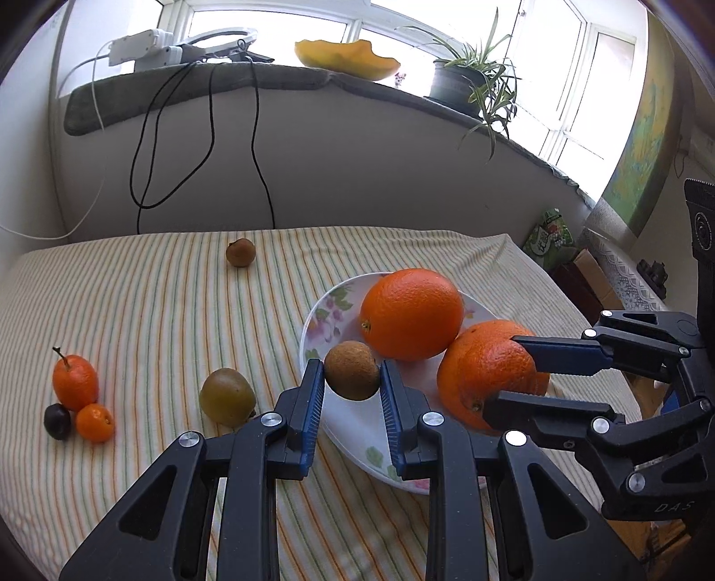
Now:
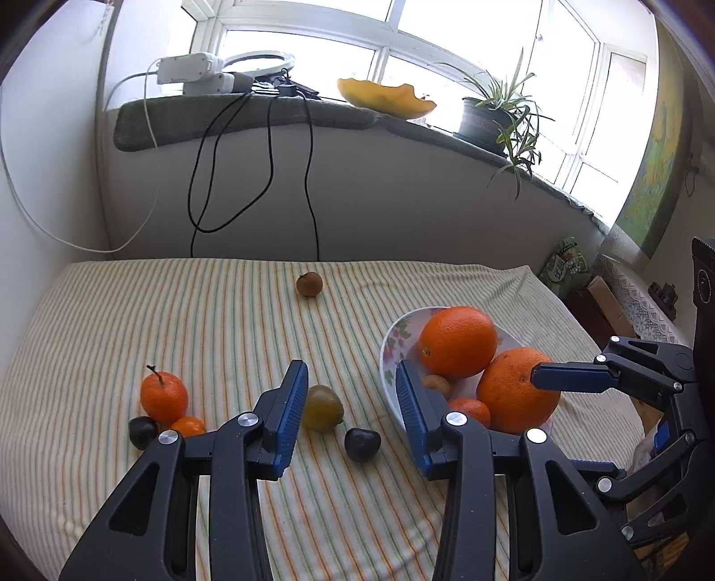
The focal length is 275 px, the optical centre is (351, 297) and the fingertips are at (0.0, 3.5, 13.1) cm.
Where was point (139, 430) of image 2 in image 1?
[51, 418]
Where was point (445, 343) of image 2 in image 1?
[388, 312]
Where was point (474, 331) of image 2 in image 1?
[428, 298]
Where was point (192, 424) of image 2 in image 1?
[94, 412]
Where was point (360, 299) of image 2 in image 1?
[300, 267]
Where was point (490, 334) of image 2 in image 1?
[451, 302]
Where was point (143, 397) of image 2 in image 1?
[54, 383]
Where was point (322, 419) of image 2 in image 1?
[223, 410]
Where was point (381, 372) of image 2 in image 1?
[302, 350]
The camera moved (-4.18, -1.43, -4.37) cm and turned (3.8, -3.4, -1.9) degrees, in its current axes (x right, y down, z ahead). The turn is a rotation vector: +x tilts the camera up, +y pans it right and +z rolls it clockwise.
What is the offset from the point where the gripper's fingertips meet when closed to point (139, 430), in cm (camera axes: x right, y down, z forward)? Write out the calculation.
In image 1: (51, 418)
Lens distortion: too large to triangulate
Depth by eye ≈ 12.3 cm
Right of the camera ≈ -13.8 cm
Down from the camera ≈ 8.7 cm
Offset = (right, down, depth) − fingertips = (-13.8, 8.7, 12.3) − (0.0, 3.5, 13.1) = (-13.8, 5.2, -0.8) cm
Would the fingertips close on that exact spot? no
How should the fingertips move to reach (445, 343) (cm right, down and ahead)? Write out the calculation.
In image 1: (388, 312)
Lens distortion: too large to triangulate
Depth by eye ≈ 20.3 cm
Right of the camera ≈ 7.3 cm
Down from the camera ≈ 3.5 cm
Offset = (right, down, depth) − fingertips = (7.3, 3.5, 20.3) − (0.0, 3.5, 13.1) = (7.3, 0.0, 7.2) cm
Would the fingertips close on that exact spot? no
